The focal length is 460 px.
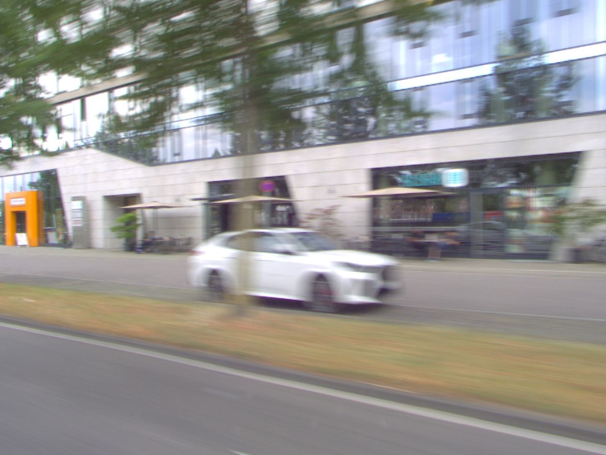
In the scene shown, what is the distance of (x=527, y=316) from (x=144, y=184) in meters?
25.2

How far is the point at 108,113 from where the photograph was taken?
7.74m

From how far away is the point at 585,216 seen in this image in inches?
558

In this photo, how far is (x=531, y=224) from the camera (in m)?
16.8

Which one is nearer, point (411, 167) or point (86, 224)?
point (411, 167)

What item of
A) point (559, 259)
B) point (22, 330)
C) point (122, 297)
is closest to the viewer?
point (22, 330)

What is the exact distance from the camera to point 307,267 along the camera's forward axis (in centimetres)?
855

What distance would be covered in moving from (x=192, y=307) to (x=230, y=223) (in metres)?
17.5

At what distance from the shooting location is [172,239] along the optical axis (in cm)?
2725

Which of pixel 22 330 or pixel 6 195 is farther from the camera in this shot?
pixel 6 195

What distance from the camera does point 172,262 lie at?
67.0ft

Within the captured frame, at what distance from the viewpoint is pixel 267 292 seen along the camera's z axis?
9161mm

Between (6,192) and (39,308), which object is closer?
(39,308)

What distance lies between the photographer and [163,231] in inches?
1093

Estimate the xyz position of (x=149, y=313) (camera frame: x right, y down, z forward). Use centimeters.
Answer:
(-267, 143, 813)

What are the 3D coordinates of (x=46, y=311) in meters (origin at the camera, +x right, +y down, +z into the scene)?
(-4.43, 1.39, 8.14)

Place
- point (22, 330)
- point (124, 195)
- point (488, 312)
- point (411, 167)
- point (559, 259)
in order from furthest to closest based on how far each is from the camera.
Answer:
point (124, 195) > point (411, 167) > point (559, 259) > point (488, 312) > point (22, 330)

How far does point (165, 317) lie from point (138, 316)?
46 cm

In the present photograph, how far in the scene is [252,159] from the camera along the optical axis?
698cm

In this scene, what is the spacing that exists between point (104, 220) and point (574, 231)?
27254mm

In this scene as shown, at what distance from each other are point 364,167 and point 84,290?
12454 mm

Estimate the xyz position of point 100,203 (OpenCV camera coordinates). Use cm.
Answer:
(-1346, -157, 3121)

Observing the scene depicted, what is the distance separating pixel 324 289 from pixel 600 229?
1198cm
